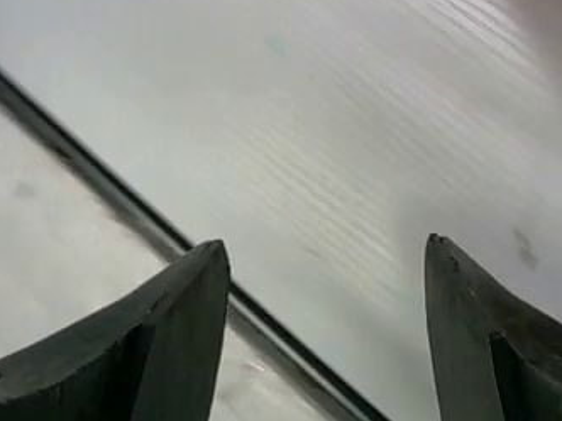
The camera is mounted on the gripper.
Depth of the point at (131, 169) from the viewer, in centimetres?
Approx. 25.3 cm
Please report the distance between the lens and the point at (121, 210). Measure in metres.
Approx. 0.254 m
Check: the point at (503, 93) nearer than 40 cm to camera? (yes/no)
Yes
